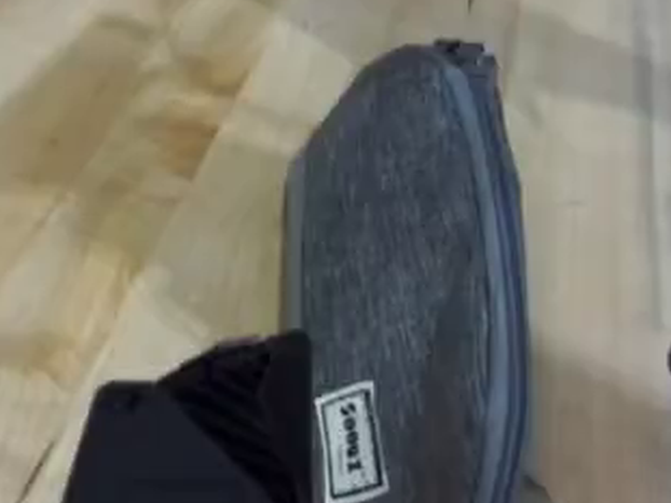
The picture puts the spot at (199, 201) at a depth of 0.351 meters.
The z-distance from the camera to the spot at (70, 385) is 0.279 meters.
The distance from the camera to the spot at (523, 290) comes out to 0.232 meters.
As far as I can tell, the spot at (512, 210) is 0.247 meters from the camera.
Along the camera's viewing axis, the spot at (259, 7) is 0.457 meters out.
Checking the spot at (493, 42) against the spot at (341, 298), the farther from the camera turns out to be the spot at (493, 42).
Taking depth into account, the spot at (199, 201) and the spot at (70, 385) are 0.106 meters apart.
The straight-line distance between the spot at (341, 298) and the spot at (493, 42) is 0.276 meters.
